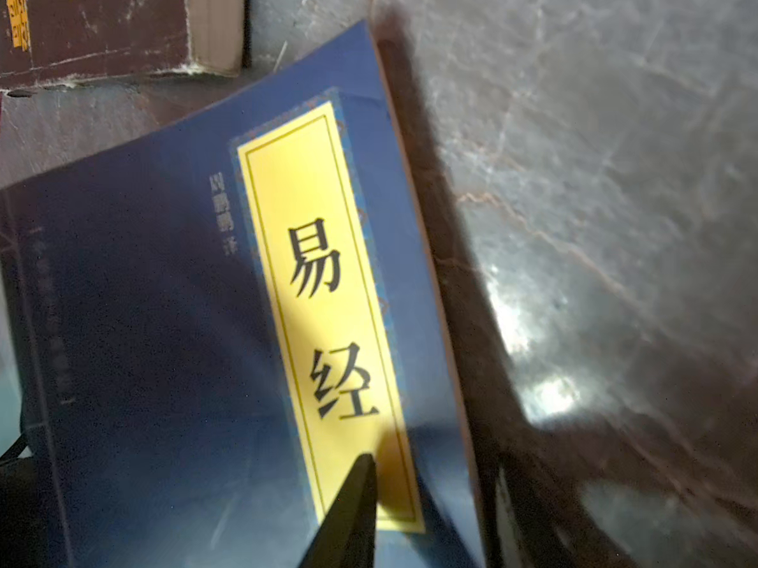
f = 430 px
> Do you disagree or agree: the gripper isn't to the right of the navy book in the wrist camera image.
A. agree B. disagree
B.
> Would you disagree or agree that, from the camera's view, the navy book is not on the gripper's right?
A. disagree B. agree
B.
